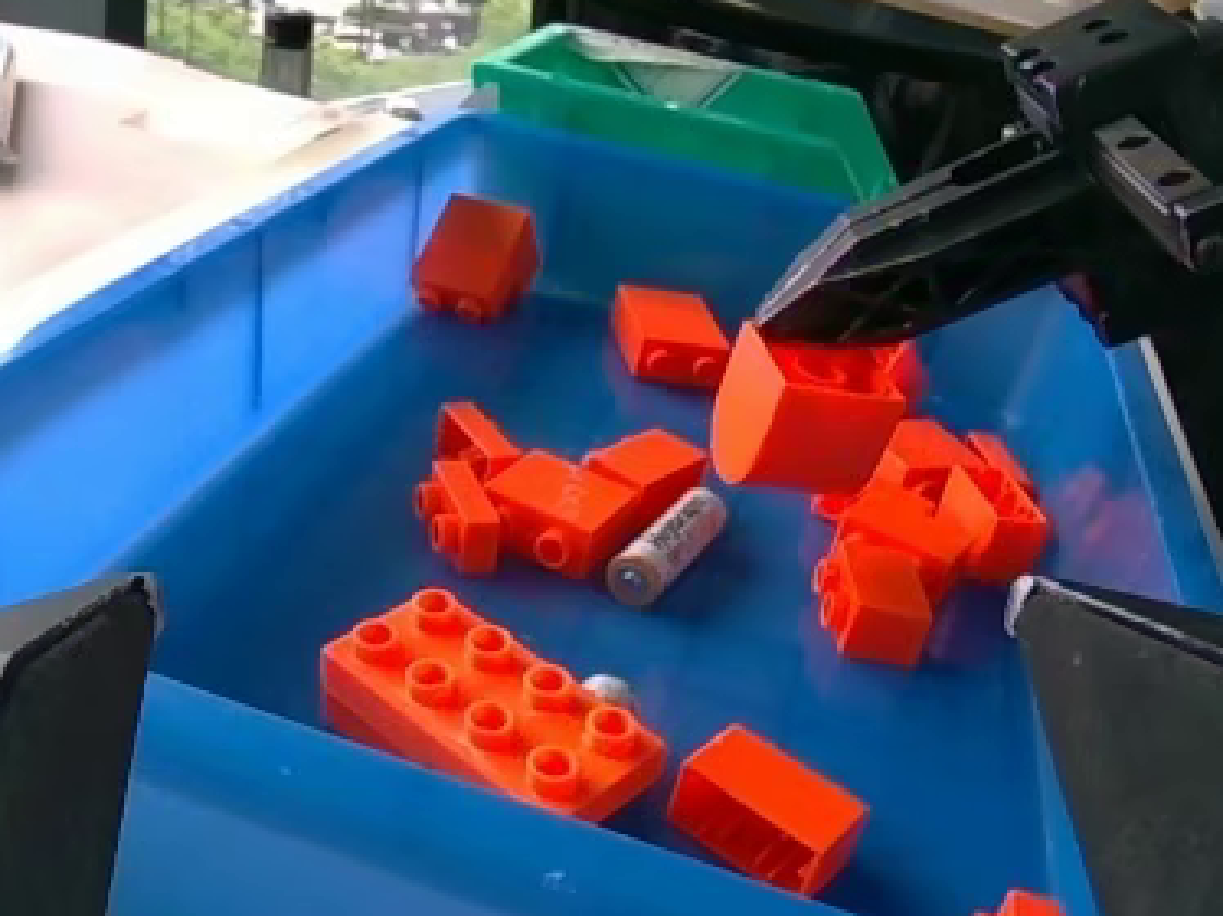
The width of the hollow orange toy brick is 33 millimetres.
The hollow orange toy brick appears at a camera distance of 289 millimetres.
